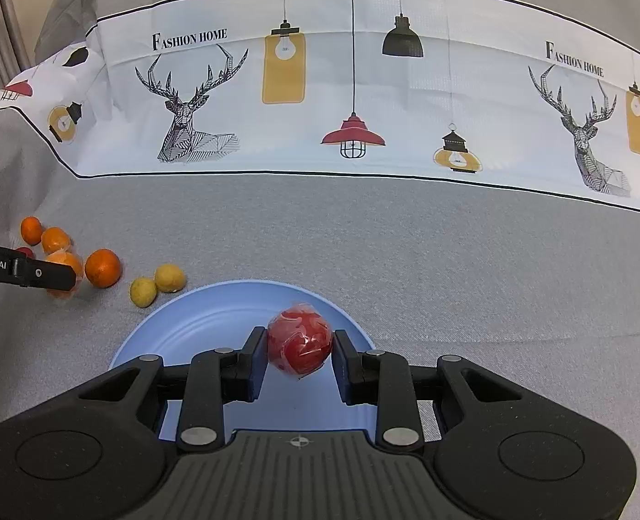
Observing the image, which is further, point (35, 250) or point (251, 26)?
point (251, 26)

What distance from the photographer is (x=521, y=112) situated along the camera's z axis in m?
0.409

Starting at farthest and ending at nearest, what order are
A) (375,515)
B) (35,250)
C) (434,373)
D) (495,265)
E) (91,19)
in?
1. (91,19)
2. (35,250)
3. (495,265)
4. (434,373)
5. (375,515)

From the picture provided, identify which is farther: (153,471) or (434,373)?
(434,373)

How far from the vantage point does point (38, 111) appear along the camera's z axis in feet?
1.125

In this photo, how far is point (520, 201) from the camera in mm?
365

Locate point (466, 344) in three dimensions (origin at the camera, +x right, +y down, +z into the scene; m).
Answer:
(0.117, 0.067, 0.251)

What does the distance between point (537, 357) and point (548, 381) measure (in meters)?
0.023

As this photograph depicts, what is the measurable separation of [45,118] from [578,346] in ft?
2.314

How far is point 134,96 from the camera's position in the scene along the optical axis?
1.553ft

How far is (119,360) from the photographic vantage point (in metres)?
0.216

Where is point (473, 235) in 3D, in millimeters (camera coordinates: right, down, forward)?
(158, -25, 329)

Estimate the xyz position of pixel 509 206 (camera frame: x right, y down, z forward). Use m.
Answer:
(0.223, -0.061, 0.358)

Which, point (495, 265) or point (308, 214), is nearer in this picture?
point (495, 265)

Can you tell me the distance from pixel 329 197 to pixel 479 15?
36.7 cm

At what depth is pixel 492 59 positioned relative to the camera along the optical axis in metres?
0.393

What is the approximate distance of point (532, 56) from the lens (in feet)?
1.248

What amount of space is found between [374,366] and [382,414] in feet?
0.108

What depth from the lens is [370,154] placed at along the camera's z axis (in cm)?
41.5

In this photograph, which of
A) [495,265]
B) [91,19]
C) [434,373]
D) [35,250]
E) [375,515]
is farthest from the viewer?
[91,19]

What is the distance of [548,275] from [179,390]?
1.113 ft

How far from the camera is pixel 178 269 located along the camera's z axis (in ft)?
0.951

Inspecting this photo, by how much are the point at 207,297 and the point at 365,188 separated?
21.4 centimetres
